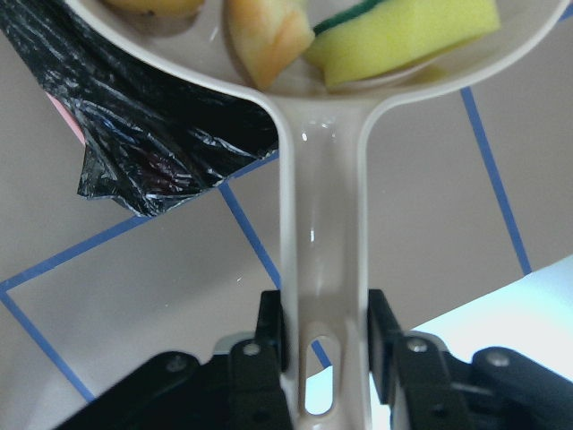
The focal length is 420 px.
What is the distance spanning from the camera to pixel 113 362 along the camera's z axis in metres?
0.430

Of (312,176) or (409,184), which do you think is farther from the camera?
(409,184)

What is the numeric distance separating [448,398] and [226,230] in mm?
331

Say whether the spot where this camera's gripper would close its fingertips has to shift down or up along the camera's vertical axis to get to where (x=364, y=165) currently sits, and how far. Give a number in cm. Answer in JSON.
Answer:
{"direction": "up", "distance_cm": 5.6}

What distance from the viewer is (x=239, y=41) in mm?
189

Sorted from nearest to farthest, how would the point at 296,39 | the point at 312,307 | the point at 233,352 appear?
the point at 233,352
the point at 312,307
the point at 296,39

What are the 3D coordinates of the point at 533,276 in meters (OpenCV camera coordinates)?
(0.260, 0.068, 0.453)

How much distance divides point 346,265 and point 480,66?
9.4cm

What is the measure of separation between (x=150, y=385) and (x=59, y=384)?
1.375 feet

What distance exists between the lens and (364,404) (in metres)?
0.142

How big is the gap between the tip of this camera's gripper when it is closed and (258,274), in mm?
262

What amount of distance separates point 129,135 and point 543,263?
42.8 centimetres

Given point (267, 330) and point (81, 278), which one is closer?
point (267, 330)

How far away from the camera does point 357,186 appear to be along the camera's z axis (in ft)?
0.491

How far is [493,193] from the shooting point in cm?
41.8

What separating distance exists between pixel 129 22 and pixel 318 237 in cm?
11.7

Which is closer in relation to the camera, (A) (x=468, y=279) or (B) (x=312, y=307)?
(B) (x=312, y=307)

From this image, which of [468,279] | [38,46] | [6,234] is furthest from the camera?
[468,279]

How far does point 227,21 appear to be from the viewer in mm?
192

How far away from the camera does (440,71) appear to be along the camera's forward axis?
0.175 m

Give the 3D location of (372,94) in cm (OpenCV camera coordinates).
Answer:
(3.1, -4.8, 16.8)

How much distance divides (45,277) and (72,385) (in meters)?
0.124

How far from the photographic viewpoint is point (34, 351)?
418 millimetres

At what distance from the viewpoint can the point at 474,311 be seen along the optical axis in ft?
1.500

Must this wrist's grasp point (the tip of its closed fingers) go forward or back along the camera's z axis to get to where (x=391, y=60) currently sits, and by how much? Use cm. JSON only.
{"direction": "forward", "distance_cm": 1.9}

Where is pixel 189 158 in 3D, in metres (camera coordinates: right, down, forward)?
(-0.070, -0.037, 0.280)

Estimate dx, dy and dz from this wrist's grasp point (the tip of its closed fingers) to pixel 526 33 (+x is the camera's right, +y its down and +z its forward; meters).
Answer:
(0.080, -0.109, 0.004)
